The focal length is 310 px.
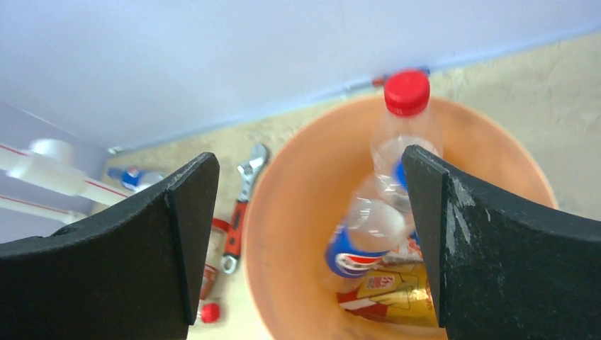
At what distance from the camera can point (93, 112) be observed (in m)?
0.612

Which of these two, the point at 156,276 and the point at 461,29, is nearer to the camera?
the point at 156,276

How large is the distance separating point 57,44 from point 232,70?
0.897 ft

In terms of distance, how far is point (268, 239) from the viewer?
29.2cm

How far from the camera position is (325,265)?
13.21 inches

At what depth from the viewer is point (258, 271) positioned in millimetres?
278

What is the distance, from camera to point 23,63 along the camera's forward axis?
1.683 ft

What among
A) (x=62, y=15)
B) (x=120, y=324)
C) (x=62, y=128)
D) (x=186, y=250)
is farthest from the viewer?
(x=62, y=128)

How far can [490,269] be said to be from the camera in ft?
0.240

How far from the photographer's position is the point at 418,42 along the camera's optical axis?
0.457m

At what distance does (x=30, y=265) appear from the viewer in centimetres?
4.6

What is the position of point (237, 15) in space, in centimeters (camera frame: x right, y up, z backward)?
(-9.7, 22.4, -43.1)

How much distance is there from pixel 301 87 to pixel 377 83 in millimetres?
131

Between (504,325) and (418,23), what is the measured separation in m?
0.454

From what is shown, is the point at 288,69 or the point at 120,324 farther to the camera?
the point at 288,69

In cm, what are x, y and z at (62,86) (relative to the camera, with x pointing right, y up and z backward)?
(-44.5, 16.1, -55.5)

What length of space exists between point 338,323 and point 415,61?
399 mm

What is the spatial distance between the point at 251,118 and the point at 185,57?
165 millimetres

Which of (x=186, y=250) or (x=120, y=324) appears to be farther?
(x=186, y=250)

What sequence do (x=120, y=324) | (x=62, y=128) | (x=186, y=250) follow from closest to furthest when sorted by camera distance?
(x=120, y=324), (x=186, y=250), (x=62, y=128)

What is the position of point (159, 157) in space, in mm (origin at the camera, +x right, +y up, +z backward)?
(-328, 37, -686)

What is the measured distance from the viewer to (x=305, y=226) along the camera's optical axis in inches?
12.49

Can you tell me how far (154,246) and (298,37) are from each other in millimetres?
441
